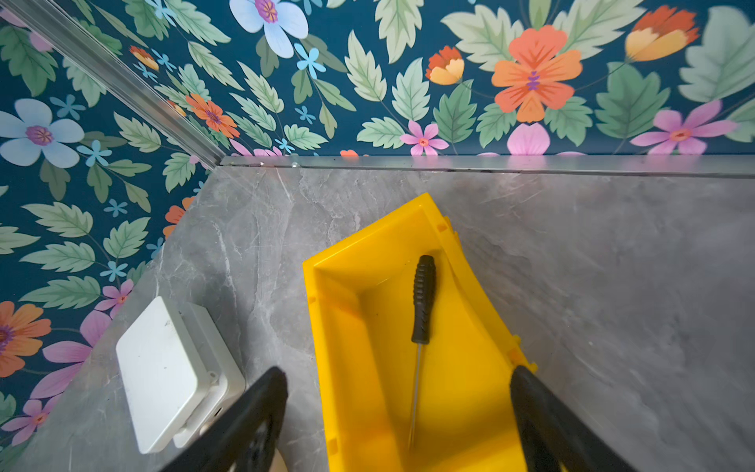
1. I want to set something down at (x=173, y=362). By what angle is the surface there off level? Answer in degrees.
1°.
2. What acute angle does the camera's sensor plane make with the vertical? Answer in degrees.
53°.
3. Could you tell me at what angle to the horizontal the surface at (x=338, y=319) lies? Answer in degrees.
88°.
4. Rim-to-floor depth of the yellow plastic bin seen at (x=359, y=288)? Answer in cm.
7.5 cm.
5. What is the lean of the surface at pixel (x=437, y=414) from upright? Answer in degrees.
88°.
